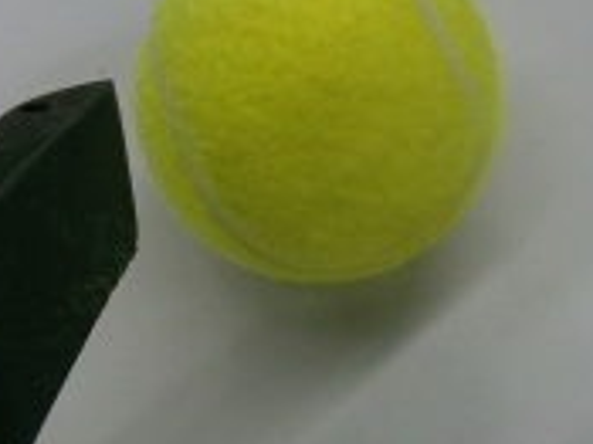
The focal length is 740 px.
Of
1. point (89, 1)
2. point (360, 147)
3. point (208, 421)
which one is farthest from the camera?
point (89, 1)

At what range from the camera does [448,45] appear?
111 millimetres

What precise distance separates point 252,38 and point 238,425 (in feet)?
0.253

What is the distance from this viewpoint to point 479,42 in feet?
0.389

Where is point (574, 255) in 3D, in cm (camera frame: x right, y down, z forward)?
(6.2, 0.8, 15.8)

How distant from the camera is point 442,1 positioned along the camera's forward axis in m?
0.113

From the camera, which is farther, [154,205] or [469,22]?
[154,205]

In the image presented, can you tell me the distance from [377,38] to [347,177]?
2.1 cm

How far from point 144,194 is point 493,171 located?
0.079m

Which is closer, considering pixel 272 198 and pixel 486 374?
pixel 272 198

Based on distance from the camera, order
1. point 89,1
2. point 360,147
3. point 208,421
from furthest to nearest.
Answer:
point 89,1 > point 208,421 > point 360,147

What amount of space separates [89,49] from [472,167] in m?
0.107

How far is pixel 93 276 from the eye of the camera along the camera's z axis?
0.091m

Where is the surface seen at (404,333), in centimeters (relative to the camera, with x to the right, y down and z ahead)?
(2.3, 2.3, 15.3)

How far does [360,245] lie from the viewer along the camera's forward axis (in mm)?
117

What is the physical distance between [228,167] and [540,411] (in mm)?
82

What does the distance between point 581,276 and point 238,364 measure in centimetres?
7.6

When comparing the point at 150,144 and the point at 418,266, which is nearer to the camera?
the point at 150,144

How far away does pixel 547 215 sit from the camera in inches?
6.39

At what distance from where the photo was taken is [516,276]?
157 mm

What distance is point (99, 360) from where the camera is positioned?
0.503 ft

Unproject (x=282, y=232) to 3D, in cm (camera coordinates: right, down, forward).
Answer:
(-0.2, 0.1, 11.5)

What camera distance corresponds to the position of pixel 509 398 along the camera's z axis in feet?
0.480
